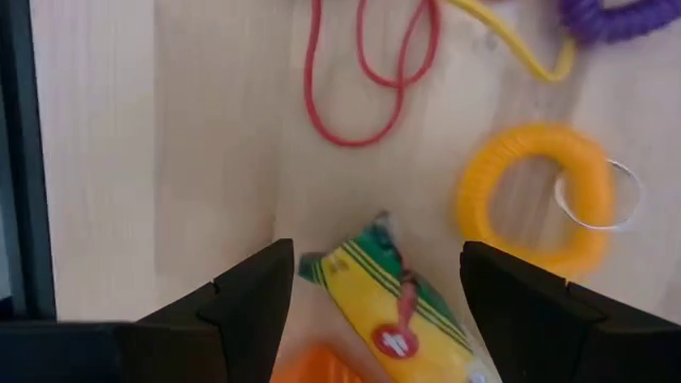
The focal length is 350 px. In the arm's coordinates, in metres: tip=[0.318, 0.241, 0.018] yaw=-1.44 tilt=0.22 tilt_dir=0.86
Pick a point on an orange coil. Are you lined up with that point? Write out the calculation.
Orange coil: pixel (537, 197)
Spot straight below the gripper: (375, 252)
Gap right in the image: about 0.051 m
Gap up in the image: about 0.017 m
Image right, in the arm's axes = (cos(yaw), sin(yaw)) = (cos(-1.44), sin(-1.44)) = (0.130, -0.991)
Image up, in the arm's axes = (-sin(yaw), cos(yaw)) = (0.991, 0.130)
Move = gap right * image right + gap up * image up = 0.051 * (0.130, -0.991) + 0.017 * (0.991, 0.130) = (0.023, -0.048) m
Target = tip + move = (0.318, 0.241) + (0.023, -0.048) = (0.341, 0.193) m
Distance to move = sqrt(0.023^2 + (-0.048)^2) = 0.053 m
Lined up (within 0.02 m)? 0.053 >= 0.02, so no
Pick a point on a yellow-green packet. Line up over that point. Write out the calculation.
Yellow-green packet: pixel (402, 311)
Spot straight below the gripper: (375, 252)
Gap right in the image: about 0.008 m
Gap up in the image: about -0.012 m
Image right, in the arm's axes = (cos(yaw), sin(yaw)) = (cos(-1.44), sin(-1.44)) = (0.130, -0.991)
Image up, in the arm's axes = (-sin(yaw), cos(yaw)) = (0.991, 0.130)
Move = gap right * image right + gap up * image up = 0.008 * (0.130, -0.991) + (-0.012) * (0.991, 0.130) = (-0.011, -0.009) m
Target = tip + move = (0.318, 0.241) + (-0.011, -0.009) = (0.307, 0.232) m
Distance to move = sqrt((-0.011)^2 + (-0.009)^2) = 0.014 m
Lined up before moving (within 0.02 m)? 0.014 < 0.02, so yes
